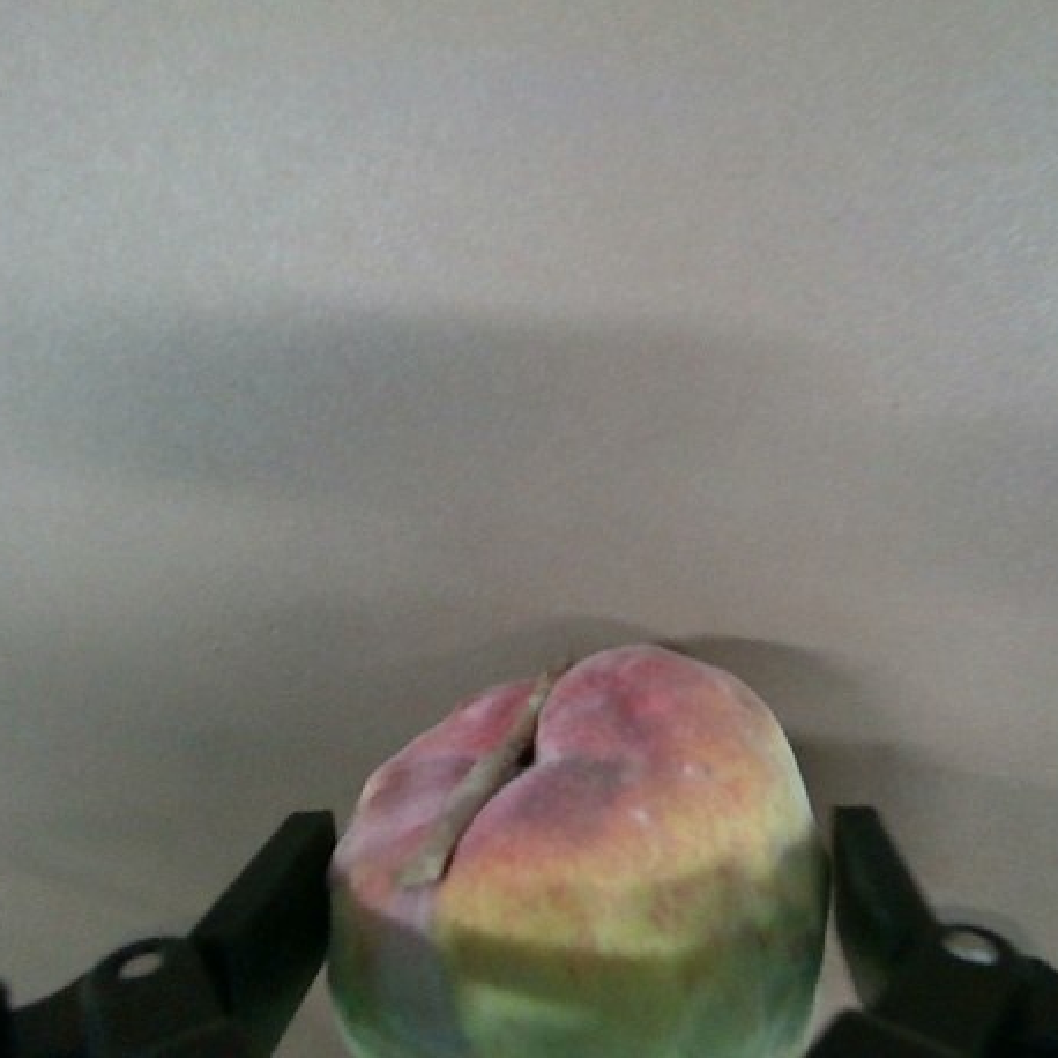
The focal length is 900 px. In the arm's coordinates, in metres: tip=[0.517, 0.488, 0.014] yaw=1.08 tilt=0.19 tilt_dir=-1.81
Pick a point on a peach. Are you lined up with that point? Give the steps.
Peach: pixel (585, 862)
Spot straight below the gripper: (586, 832)
Error right in the image ≈ 0.011 m
Error up in the image ≈ 0.020 m (measured in the arm's xy plane; from this camera angle, the point appears below the landing spot)
Image right, in the arm's axes = (cos(yaw), sin(yaw)) = (cos(1.08), sin(1.08)) = (0.471, 0.882)
Image up, in the arm's axes = (-sin(yaw), cos(yaw)) = (-0.882, 0.471)
Move = error right × image right + error up × image up = 0.011 × (0.471, 0.882) + 0.020 × (-0.882, 0.471) = (-0.012, 0.019) m
Target = tip + move = (0.517, 0.488) + (-0.012, 0.019) = (0.505, 0.507) m
Distance to move = √((-0.012)² + 0.019²) = 0.022 m
Lined up (within 0.02 m)? 0.022 ≥ 0.02, so no
